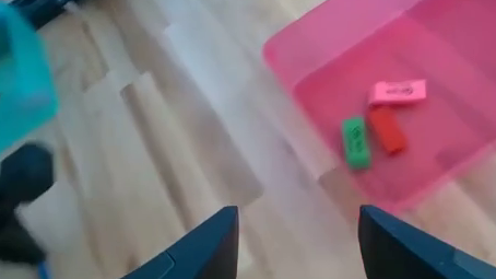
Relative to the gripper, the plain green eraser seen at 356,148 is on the right.
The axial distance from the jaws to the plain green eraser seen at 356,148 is twenty-one centimetres.
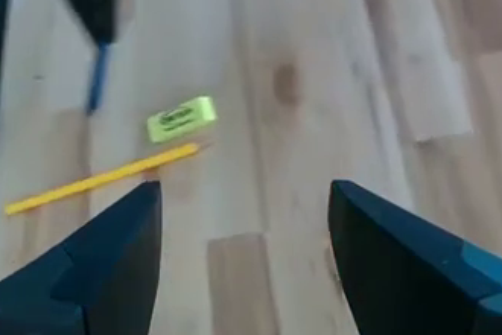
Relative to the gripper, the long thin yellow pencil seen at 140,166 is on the left.
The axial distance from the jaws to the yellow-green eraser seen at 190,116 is twenty-four centimetres.
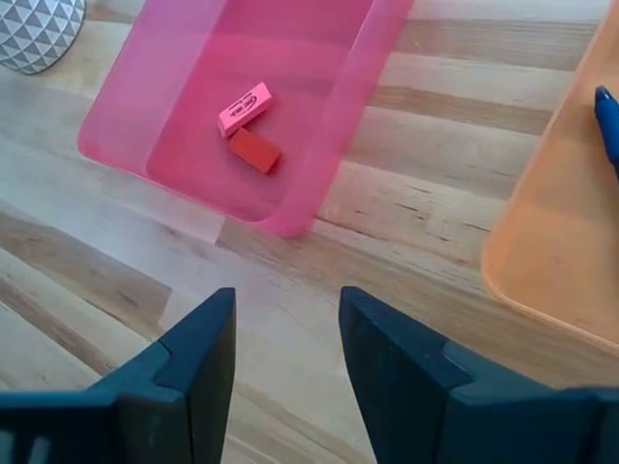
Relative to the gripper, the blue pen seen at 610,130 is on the right.
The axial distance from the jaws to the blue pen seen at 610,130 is fourteen centimetres.
